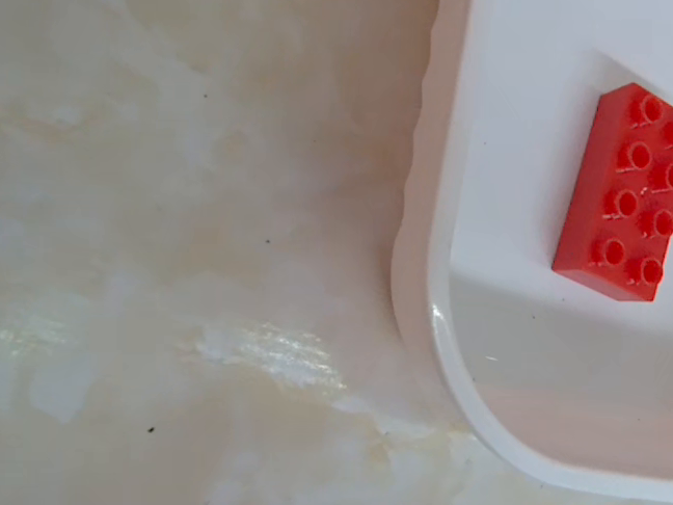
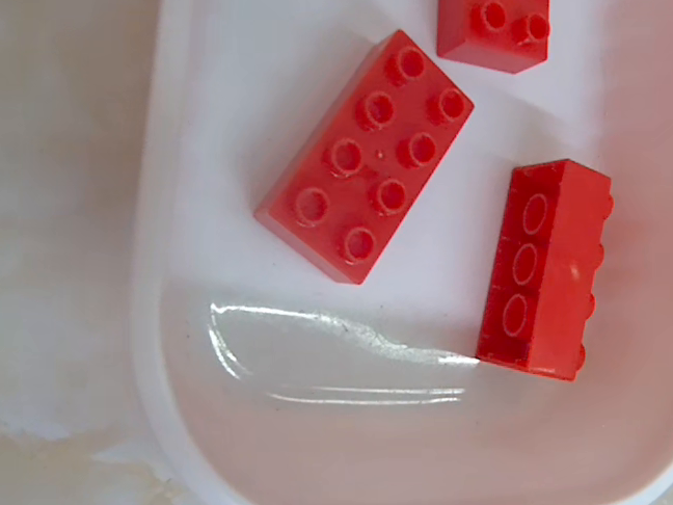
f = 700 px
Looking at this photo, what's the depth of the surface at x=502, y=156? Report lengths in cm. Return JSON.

{"estimate_cm": 23.7}

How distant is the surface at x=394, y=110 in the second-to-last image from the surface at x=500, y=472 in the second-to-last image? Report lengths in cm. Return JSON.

{"estimate_cm": 11.6}

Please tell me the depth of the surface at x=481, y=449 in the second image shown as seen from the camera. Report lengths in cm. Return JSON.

{"estimate_cm": 21.6}

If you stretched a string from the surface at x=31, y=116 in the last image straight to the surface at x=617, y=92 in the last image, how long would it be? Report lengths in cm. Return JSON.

{"estimate_cm": 18.1}

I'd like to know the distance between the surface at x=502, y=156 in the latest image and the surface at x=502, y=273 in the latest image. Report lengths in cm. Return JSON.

{"estimate_cm": 3.9}

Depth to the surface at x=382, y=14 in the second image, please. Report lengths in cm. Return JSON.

{"estimate_cm": 22.4}

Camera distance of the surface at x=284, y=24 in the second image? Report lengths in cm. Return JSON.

{"estimate_cm": 21.5}

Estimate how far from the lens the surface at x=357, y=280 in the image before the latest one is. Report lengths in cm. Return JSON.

{"estimate_cm": 21.8}

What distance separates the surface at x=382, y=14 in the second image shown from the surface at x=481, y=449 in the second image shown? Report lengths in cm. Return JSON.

{"estimate_cm": 13.2}

